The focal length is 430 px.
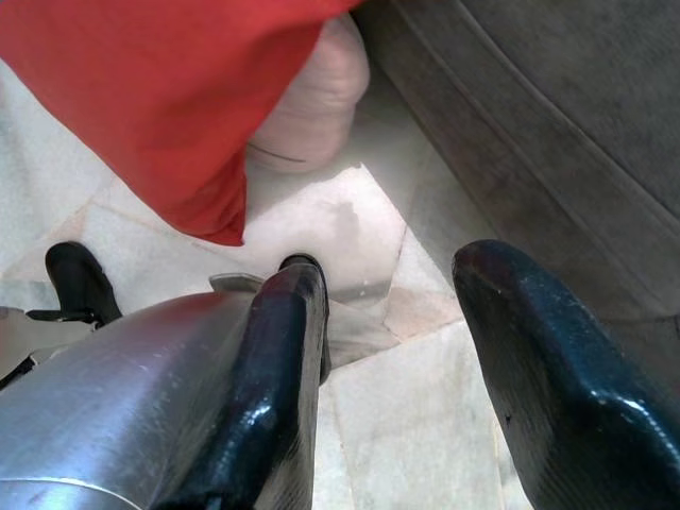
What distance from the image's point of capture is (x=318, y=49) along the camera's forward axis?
27.9cm

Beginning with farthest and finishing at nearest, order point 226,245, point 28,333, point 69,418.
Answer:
point 226,245 → point 28,333 → point 69,418

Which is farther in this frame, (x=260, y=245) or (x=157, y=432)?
(x=260, y=245)

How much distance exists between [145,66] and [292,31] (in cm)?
9.3

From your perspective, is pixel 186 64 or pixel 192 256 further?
pixel 192 256

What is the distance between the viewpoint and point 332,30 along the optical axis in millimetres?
283

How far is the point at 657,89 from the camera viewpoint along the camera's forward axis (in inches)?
7.26

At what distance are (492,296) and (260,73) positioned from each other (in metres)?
0.205

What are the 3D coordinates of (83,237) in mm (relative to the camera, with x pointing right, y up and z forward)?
(-372, 21, 619)

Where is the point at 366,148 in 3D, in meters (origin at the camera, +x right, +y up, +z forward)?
(0.039, 0.148, 0.608)

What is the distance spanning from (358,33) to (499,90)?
4.98 inches

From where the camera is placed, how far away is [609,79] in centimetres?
19.1

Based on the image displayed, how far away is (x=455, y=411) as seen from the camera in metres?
0.642

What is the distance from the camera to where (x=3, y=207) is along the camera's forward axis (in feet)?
2.020

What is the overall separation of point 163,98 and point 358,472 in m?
0.603

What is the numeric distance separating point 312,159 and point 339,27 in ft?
0.632

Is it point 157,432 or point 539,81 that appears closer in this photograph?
point 157,432

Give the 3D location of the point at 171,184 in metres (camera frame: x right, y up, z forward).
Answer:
(-0.140, 0.057, 0.357)

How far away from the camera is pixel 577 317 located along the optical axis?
0.209ft

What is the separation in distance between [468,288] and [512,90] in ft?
0.617

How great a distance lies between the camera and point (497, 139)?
0.914ft

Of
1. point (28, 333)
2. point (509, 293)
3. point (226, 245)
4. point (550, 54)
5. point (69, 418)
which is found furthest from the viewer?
point (226, 245)

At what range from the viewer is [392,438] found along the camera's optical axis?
25.50 inches
